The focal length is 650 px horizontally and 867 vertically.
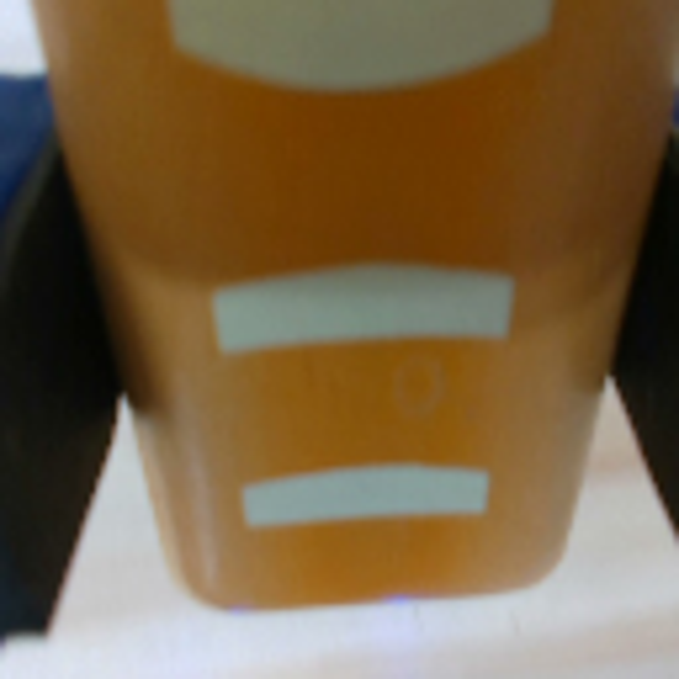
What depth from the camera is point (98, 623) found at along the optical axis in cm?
27.6

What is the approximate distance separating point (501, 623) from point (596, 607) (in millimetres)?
42

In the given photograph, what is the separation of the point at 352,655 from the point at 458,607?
0.051 meters

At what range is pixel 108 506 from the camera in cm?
24.3

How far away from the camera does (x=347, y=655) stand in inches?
11.75

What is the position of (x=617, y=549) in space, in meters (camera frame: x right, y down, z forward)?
(0.115, 0.066, 0.274)

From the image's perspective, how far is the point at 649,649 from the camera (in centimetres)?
31.2

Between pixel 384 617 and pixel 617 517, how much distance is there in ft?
0.334

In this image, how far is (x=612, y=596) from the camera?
290 millimetres

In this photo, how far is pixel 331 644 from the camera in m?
0.294

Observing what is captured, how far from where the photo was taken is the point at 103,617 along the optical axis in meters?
0.275

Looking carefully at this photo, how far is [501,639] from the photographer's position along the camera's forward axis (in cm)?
30.0

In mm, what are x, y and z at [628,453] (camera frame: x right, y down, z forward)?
(108, 33, 248)

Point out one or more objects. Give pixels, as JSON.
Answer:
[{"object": "bread", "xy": [358, 320]}]

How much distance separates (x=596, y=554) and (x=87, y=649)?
0.218 meters
